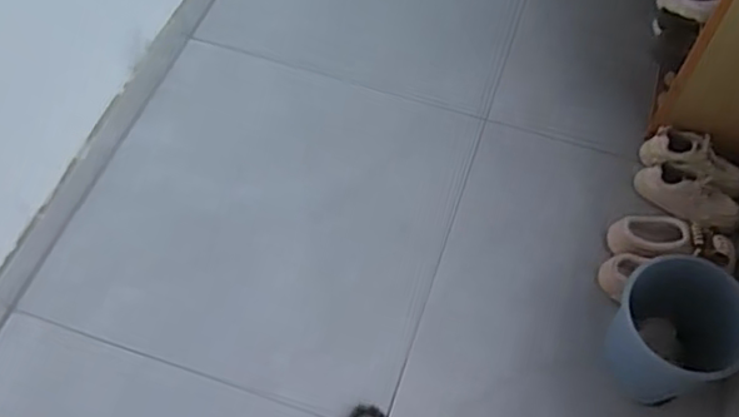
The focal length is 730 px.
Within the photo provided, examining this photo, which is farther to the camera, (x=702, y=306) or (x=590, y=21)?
(x=590, y=21)

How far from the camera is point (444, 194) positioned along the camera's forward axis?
1739 millimetres

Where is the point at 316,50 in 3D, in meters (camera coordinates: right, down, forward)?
(-0.146, -0.438, 2.034)

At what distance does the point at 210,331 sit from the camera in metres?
1.569

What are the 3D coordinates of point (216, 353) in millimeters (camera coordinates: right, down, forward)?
(-321, 305, 1540)

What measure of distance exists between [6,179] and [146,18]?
535 millimetres

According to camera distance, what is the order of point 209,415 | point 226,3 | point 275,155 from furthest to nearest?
point 226,3 → point 275,155 → point 209,415

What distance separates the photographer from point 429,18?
83.14 inches

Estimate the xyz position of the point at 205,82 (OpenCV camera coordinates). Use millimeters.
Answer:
(-419, -323, 1874)

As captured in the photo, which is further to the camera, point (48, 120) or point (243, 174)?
point (243, 174)

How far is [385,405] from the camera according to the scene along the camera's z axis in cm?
146.2

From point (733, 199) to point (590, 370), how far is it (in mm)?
588

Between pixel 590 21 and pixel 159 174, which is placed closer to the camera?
pixel 159 174

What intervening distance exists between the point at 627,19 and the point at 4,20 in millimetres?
1663

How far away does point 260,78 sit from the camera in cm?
192.5

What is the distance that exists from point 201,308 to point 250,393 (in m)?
0.227

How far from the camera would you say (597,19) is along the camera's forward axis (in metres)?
2.158

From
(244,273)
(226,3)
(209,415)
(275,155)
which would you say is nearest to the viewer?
(209,415)

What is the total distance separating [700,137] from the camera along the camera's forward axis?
1727 mm

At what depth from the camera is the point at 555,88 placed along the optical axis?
195.3 centimetres

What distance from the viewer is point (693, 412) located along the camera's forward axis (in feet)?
4.790

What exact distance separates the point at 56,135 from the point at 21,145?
0.096 meters

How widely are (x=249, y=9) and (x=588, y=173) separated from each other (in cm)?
104.4
